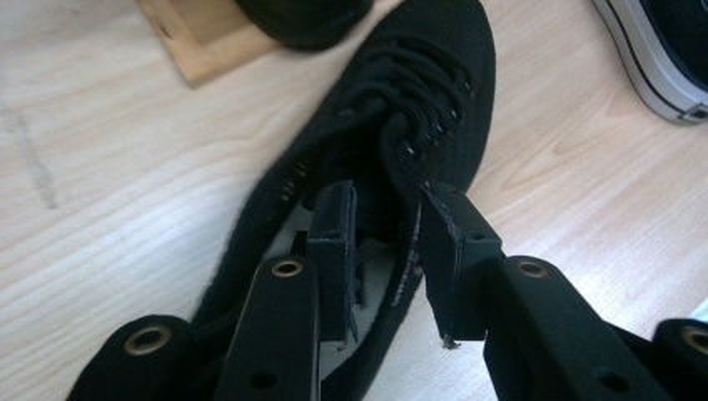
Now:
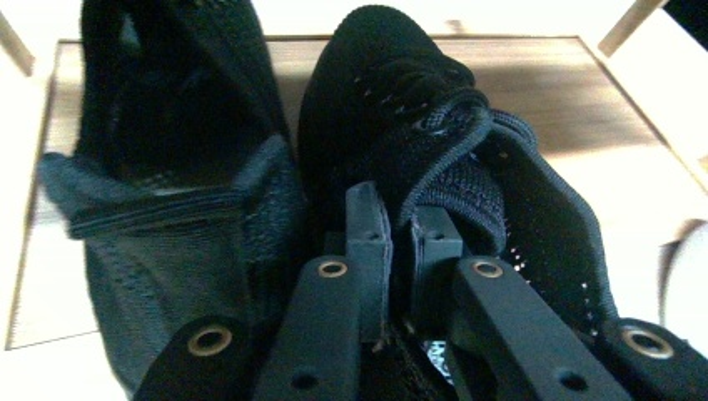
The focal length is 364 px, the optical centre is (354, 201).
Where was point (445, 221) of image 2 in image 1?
on the gripper
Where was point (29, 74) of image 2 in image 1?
out of view
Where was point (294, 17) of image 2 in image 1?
out of view
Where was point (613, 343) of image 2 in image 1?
on the gripper
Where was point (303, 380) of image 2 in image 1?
on the gripper
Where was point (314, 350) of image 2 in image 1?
on the gripper
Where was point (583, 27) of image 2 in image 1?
out of view
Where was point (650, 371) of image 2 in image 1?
on the gripper
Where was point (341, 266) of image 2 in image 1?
on the gripper
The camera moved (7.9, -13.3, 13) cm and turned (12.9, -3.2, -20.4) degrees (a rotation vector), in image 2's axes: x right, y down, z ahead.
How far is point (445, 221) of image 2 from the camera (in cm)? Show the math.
Match in image 1: it moves with the camera, so can't triangulate
Estimated depth ≈ 8.6 cm
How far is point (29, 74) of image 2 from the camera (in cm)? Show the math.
Match in image 1: out of view, so can't triangulate
Estimated depth ≈ 20.8 cm
